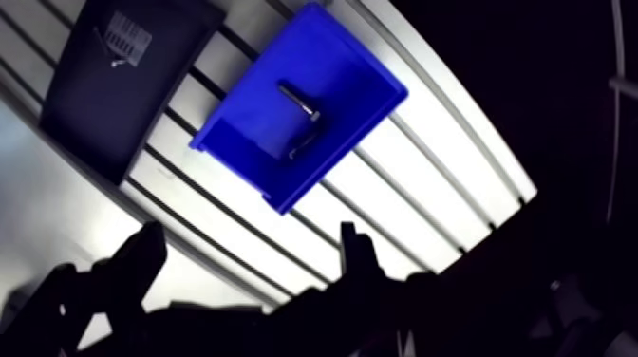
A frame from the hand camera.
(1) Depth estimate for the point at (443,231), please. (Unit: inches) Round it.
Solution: Around 17 in.
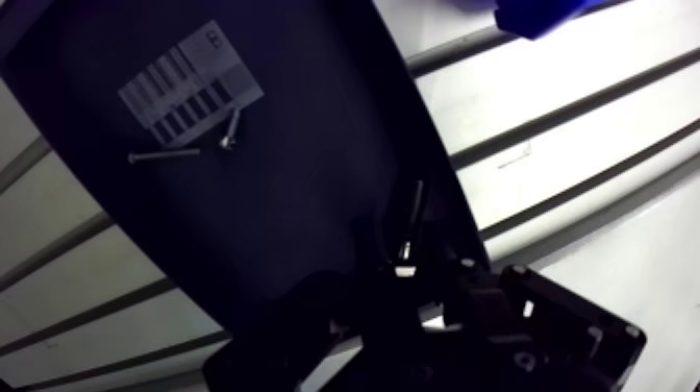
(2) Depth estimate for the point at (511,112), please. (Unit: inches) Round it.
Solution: Around 7 in.
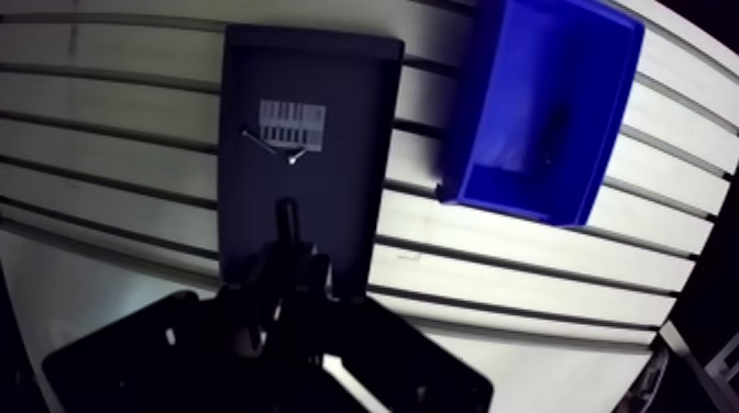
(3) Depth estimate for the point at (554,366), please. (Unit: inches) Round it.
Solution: Around 16 in.
